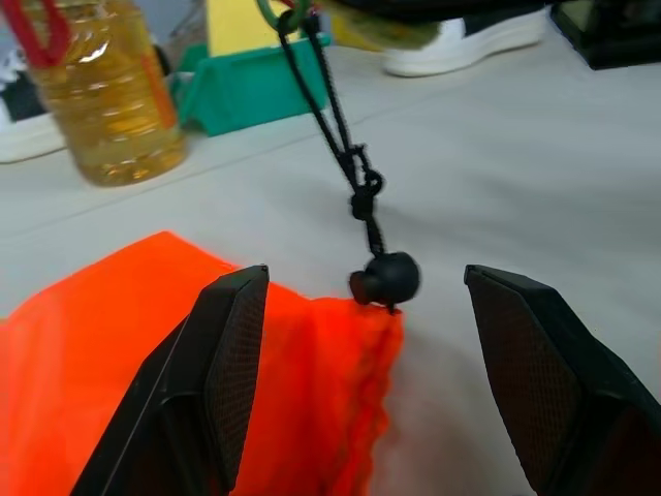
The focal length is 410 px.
Of the point at (545,313) and the point at (97,135), the shallower in depth is the point at (545,313).
The picture puts the point at (575,317) at a depth of 0.070 m.
Between the point at (29,166) and the point at (575,317), the distance is 0.507 m.
In the real scene, the point at (97,135) and the point at (397,284) are separated by 0.324 m, point to point.
Looking through the camera, the point at (29,166) is about 0.418 m away.
The point at (126,81) and the point at (220,91) are 0.101 m apart.
